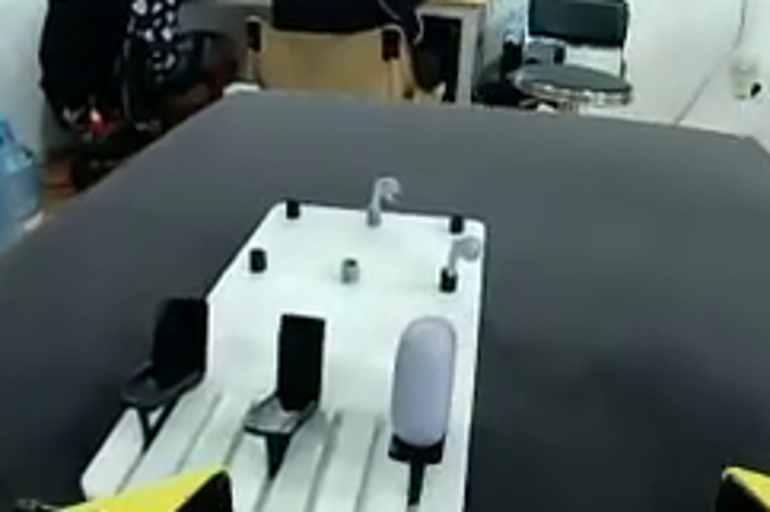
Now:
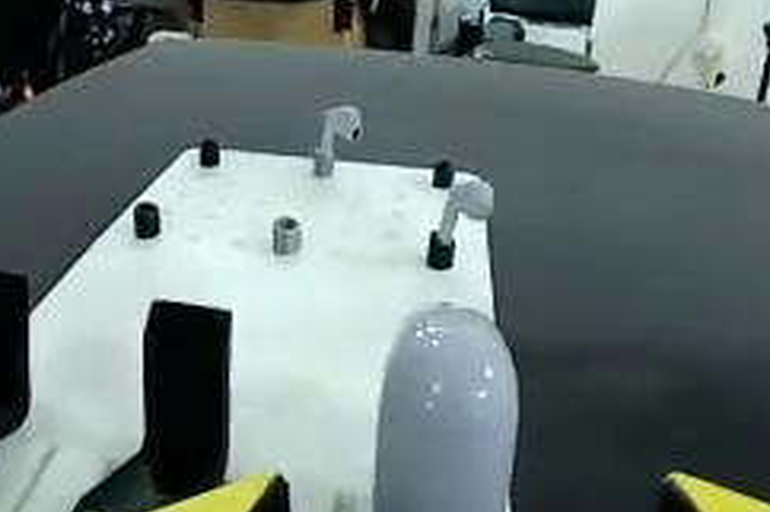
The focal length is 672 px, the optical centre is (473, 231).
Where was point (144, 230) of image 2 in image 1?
[256, 266]
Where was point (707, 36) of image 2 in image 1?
[742, 51]
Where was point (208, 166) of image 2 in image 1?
[292, 218]
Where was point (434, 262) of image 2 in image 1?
[444, 288]
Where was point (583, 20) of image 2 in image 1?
[617, 42]
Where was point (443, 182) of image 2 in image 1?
[457, 229]
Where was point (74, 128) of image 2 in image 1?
[183, 183]
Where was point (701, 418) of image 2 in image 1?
[604, 388]
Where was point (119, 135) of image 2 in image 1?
[220, 189]
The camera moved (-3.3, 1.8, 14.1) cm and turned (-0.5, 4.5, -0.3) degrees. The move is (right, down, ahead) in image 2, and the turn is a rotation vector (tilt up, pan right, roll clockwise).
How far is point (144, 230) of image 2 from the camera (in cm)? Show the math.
Match in image 1: (256, 266)
Lens distortion: too large to triangulate
Estimated depth: about 24.8 cm
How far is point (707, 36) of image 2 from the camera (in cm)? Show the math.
Match in image 1: (742, 51)
Lens distortion: too large to triangulate
Estimated depth: about 278.1 cm
